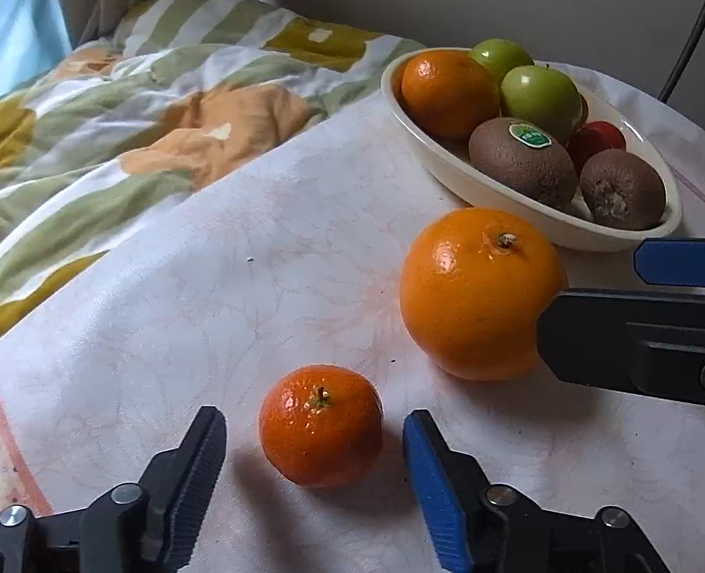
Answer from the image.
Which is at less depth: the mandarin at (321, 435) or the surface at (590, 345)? The surface at (590, 345)
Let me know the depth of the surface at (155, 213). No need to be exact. About 42 cm
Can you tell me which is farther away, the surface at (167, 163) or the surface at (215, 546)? The surface at (167, 163)
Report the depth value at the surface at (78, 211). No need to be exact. About 40 cm
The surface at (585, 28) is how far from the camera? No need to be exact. About 60 cm
